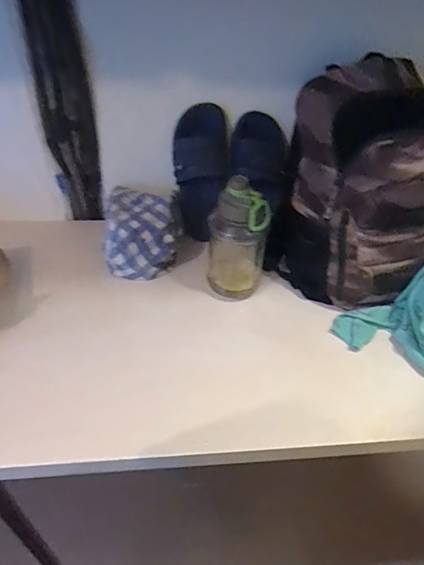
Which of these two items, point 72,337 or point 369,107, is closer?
point 369,107

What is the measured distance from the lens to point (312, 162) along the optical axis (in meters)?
0.75

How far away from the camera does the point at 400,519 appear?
1312 mm

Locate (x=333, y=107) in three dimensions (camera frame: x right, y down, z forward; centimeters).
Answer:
(20.2, -29.1, 68.2)

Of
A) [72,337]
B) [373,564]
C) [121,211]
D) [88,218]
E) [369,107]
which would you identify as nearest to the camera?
[369,107]

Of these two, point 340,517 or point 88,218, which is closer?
point 88,218

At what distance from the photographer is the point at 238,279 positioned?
2.767 feet

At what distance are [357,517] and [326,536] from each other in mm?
120

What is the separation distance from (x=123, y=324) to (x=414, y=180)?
57.3cm

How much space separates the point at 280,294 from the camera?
83.1cm

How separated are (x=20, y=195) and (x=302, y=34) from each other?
0.73 metres

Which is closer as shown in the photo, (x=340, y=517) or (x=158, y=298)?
(x=158, y=298)

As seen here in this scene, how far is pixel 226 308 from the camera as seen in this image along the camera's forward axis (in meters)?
0.82

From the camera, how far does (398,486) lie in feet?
4.30

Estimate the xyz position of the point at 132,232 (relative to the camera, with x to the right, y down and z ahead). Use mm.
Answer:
(-157, -100, 817)

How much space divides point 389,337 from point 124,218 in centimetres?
56.9

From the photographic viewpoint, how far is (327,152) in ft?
2.33

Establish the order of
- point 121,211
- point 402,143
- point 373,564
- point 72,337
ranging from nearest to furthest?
point 402,143 → point 72,337 → point 121,211 → point 373,564

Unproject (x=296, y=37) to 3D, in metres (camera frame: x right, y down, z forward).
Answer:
(0.180, -0.523, 0.877)

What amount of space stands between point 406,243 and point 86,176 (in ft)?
2.31

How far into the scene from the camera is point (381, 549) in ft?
4.36

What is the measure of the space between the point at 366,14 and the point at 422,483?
132.4 centimetres

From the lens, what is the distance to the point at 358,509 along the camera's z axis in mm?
1358
